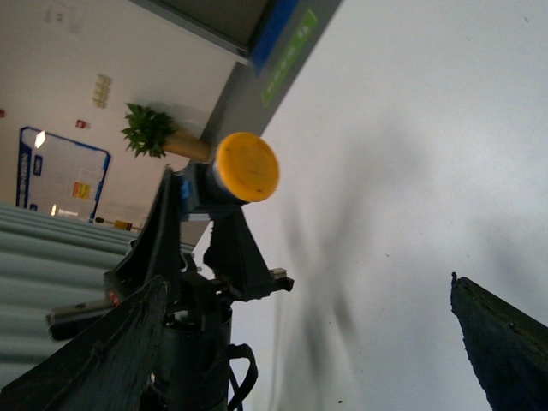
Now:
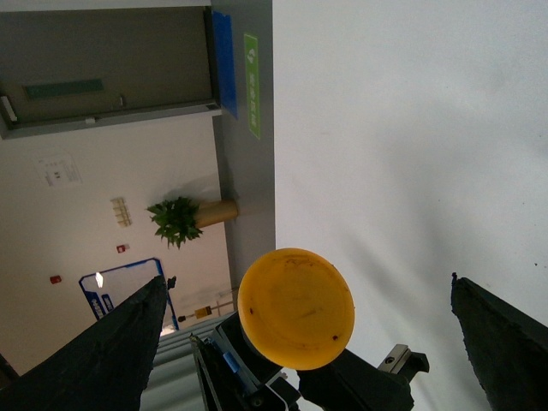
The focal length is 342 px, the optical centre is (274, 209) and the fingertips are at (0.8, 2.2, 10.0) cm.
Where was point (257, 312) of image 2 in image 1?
[230, 151]
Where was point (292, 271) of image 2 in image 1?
[257, 148]
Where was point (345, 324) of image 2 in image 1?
[268, 188]
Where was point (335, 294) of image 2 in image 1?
[270, 174]
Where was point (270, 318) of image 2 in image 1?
[234, 158]
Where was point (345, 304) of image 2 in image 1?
[273, 181]
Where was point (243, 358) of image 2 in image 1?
[198, 186]
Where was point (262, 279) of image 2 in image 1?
[241, 140]
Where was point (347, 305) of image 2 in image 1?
[273, 182]
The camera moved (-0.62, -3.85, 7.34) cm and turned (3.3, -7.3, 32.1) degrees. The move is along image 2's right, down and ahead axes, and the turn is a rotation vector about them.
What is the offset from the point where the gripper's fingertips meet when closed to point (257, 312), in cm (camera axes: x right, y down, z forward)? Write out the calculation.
Same point in image 1: (230, 151)
Lens distortion: small
With the camera's turn undone = (230, 151) rotated by (-3.3, 7.3, -32.1) degrees = (254, 191)
Parallax in y = 191 − 312 = -121 px
Pixels from centre = 191 − 209 = -18 px
Depth = (focal length × move down − pixels from centre × move ahead) / parallax = (342 × (-3.85) − (-18) × 7.34) / (-121) = (-1316.7 − (-132.12)) / (-121) = -1184.58 / (-121) = 9.8 cm
Right of the camera = (x − centre x) × depth / focal length = (257 − 274) × 9.8 / 342 = -0.5 cm
Down from the camera = (y − centre y) × depth / focal length = (312 − 209) × 9.8 / 342 = 3.0 cm
Offset = (right, down, depth) − fingertips = (-0.5, 3.0, 9.8) − (0.8, 2.2, 10.0) = (-1.3, 0.8, -0.2) cm
Between the fingers? yes
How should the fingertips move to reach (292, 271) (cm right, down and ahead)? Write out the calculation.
Same point in image 1: (257, 148)
Lens distortion: small
With the camera's turn undone = (257, 148) rotated by (-3.3, 7.3, -32.1) degrees = (274, 174)
Parallax in y = 174 − 271 = -97 px
Pixels from centre = 174 − 209 = -35 px
Depth = (focal length × move down − pixels from centre × move ahead) / parallax = (342 × (-3.85) − (-35) × 7.34) / (-97) = (-1316.7 − (-256.9)) / (-97) = -1059.8 / (-97) = 10.9 cm
Right of the camera = (x − centre x) × depth / focal length = (292 − 274) × 10.9 / 342 = 0.6 cm
Down from the camera = (y − centre y) × depth / focal length = (271 − 209) × 10.9 / 342 = 2.0 cm
Offset = (right, down, depth) − fingertips = (0.6, 2.0, 10.9) − (0.8, 2.2, 10.0) = (-0.2, -0.2, 0.9) cm
Between the fingers? maybe
